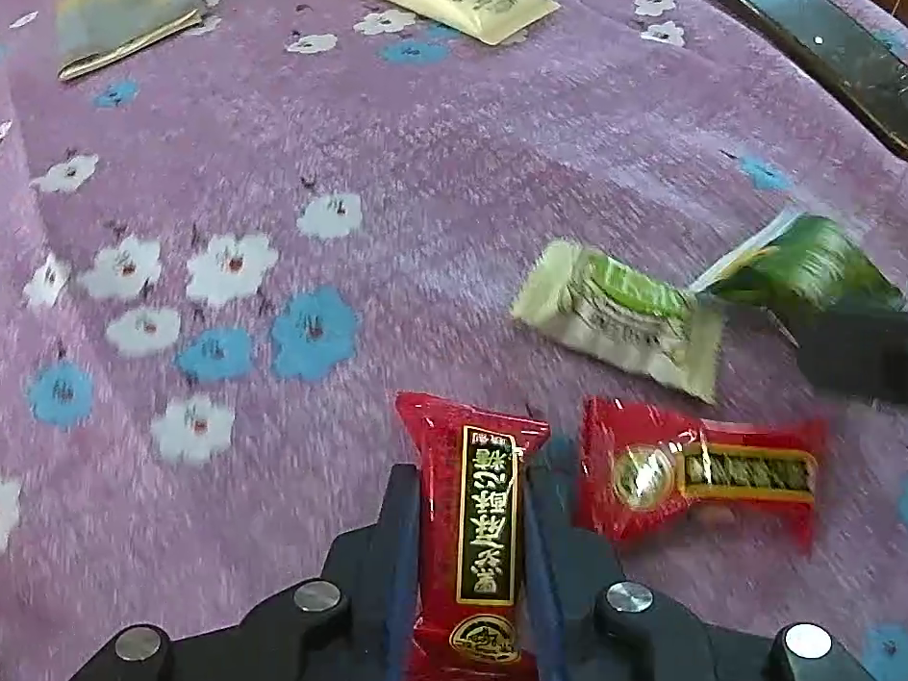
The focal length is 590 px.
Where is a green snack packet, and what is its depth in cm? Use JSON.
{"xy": [579, 296], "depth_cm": 14.6}
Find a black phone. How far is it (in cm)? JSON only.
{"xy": [803, 23], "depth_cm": 24.2}
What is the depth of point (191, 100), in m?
0.206
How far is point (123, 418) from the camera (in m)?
0.134
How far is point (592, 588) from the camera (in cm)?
8.3
